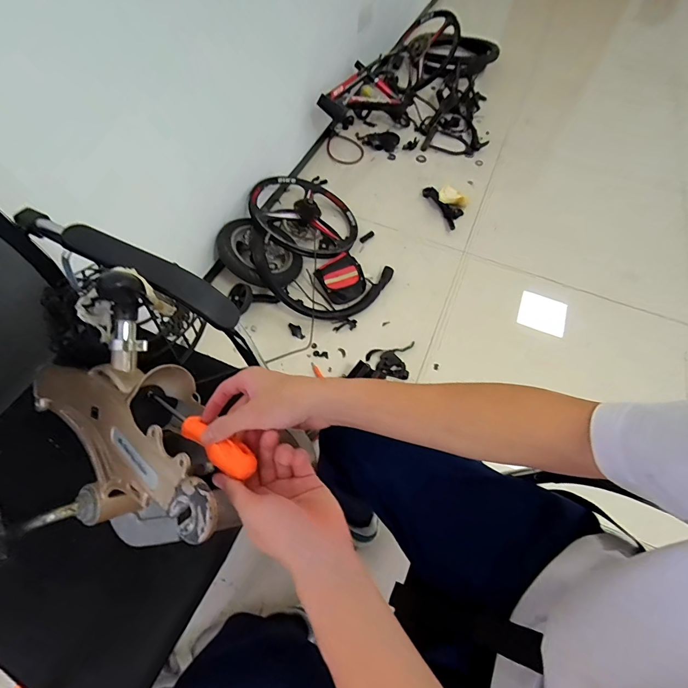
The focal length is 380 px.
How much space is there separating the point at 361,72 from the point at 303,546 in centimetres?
189.7

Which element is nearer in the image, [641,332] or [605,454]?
[605,454]

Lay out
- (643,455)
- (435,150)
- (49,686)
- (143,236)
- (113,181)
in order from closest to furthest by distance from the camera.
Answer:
(643,455) → (49,686) → (113,181) → (143,236) → (435,150)

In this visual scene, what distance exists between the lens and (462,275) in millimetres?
1447

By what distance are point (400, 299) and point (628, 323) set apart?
0.843m

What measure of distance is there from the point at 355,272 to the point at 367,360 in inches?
12.39

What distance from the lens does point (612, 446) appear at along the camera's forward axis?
28.8 cm

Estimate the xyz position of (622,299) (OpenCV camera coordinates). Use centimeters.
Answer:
(98.0, -15.7, 132.1)

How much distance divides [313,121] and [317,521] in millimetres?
1553

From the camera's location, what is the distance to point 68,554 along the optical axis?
0.510 m

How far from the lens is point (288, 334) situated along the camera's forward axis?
48.81 inches

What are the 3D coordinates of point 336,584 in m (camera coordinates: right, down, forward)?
(-0.006, 0.184, 0.288)

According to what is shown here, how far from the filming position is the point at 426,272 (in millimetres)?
1414

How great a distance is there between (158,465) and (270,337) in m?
0.900

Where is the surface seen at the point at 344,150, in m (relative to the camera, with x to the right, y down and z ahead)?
(0.001, -0.877, 1.700)

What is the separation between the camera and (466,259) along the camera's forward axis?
4.740 feet

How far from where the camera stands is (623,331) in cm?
140.2

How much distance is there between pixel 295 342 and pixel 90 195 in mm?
880

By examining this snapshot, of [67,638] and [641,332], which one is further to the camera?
[641,332]

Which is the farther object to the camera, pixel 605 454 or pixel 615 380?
pixel 615 380

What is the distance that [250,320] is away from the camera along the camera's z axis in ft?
4.109

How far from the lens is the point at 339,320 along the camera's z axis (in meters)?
1.251

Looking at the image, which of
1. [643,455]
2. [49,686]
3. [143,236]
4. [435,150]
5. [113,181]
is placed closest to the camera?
[643,455]
